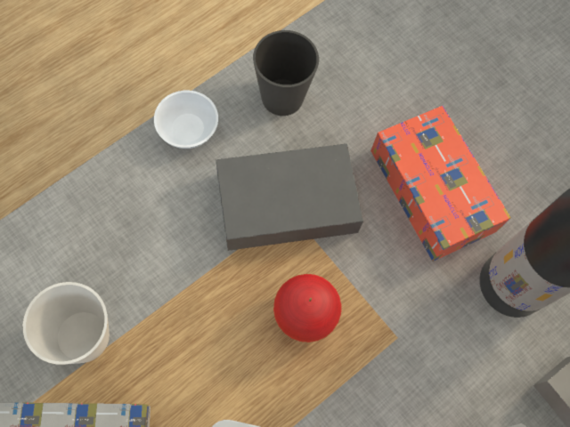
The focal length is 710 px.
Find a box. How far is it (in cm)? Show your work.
Pixel: (289, 197)
Edges: (222, 205), (355, 187)
Apparent size = √((355 - 222)² + (205 - 187)²) = 134 px
Actual size ≈ 16.9 cm
Distance from the camera = focal length × actual size / apparent size = 710 × 16.9 / 134 = 89.5 cm
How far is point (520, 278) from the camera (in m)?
0.79
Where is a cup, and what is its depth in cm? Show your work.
Pixel: (67, 324)
Edges: (23, 326), (107, 320)
Apparent size = √((107 - 23)² + (326 - 320)²) = 84 px
Actual size ≈ 10.0 cm
Distance from the camera = focal length × actual size / apparent size = 710 × 10.0 / 84 = 84.5 cm
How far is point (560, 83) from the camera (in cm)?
101.5
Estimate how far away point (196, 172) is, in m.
0.94
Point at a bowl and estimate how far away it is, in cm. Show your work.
Pixel: (186, 119)
Edges: (154, 119), (217, 119)
Apparent size = 217 - 154 = 63 px
Actual size ≈ 8.3 cm
Distance from the camera = focal length × actual size / apparent size = 710 × 8.3 / 63 = 93.5 cm
